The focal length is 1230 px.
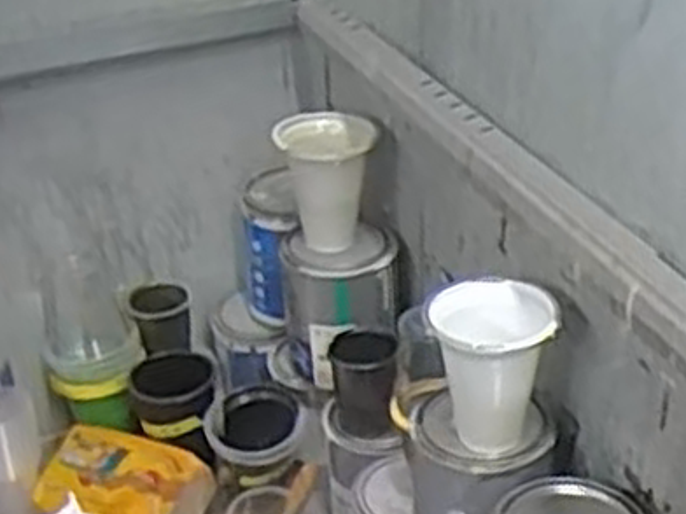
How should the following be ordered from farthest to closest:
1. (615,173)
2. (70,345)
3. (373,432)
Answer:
1. (70,345)
2. (373,432)
3. (615,173)

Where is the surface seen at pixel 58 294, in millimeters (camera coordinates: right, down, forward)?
(-300, 40, 1327)

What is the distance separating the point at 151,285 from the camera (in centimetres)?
132.7

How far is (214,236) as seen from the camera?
1.36 m

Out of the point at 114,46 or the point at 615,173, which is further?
the point at 114,46

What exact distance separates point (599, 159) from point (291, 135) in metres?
0.41

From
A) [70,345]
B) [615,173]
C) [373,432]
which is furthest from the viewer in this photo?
[70,345]

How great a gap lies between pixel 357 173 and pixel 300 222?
104 millimetres

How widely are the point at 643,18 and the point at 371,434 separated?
0.53 metres

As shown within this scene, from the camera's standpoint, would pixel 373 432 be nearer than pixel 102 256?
Yes

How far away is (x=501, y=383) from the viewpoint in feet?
2.84

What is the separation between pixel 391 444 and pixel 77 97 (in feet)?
1.50

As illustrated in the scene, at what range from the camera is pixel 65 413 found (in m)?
1.30

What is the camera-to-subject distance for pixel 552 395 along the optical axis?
93.6 cm

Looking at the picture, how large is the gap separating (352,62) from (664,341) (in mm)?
524

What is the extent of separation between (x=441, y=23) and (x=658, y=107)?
284 millimetres

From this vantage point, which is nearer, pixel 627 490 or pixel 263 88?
pixel 627 490

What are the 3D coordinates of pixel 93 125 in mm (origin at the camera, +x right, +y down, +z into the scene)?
(-246, -130, 1248)

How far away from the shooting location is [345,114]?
1179 millimetres

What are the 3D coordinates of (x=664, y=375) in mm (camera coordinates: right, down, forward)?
(207, 76, 781)

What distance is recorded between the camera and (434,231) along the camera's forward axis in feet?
3.70

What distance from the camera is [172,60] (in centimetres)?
122.3

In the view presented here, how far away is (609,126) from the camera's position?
798 mm
